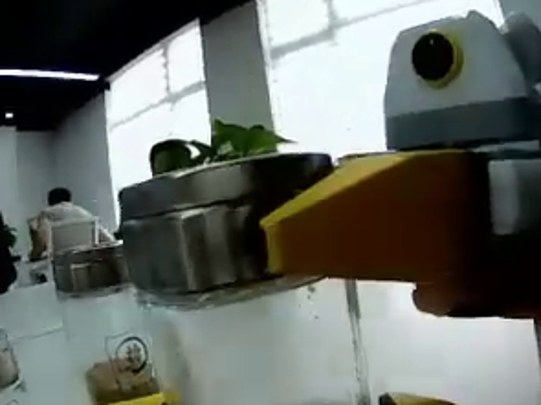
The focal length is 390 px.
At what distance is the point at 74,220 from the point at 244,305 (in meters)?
2.72

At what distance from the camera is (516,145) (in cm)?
12.6

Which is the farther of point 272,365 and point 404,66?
point 404,66

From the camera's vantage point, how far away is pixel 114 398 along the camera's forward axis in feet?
0.61

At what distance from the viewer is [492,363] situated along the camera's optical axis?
221 millimetres

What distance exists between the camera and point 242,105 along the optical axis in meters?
2.97

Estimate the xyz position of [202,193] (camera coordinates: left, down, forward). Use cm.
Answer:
(1.2, -0.2, 7.0)

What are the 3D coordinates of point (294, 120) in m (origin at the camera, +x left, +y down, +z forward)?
(-0.173, -0.608, 2.792)

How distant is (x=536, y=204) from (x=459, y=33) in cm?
9.0

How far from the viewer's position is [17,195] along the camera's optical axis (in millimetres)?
4331

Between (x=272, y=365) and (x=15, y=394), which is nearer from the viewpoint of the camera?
(x=272, y=365)

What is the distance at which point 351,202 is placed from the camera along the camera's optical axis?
0.06 meters

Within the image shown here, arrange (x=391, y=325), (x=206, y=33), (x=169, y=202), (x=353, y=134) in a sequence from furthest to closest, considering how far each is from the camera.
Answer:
(x=206, y=33)
(x=353, y=134)
(x=391, y=325)
(x=169, y=202)

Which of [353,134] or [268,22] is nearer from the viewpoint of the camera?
[353,134]

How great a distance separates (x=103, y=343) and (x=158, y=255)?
0.480 ft

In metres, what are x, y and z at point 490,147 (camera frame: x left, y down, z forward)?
(-0.086, -0.023, 0.134)

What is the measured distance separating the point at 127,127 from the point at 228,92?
1.55 metres

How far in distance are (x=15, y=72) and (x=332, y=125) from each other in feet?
10.01

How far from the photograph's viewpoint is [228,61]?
3.04 m

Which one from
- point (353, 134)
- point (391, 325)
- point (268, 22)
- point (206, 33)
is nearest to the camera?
point (391, 325)

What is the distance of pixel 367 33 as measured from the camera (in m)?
2.40

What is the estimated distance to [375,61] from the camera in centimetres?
239.7
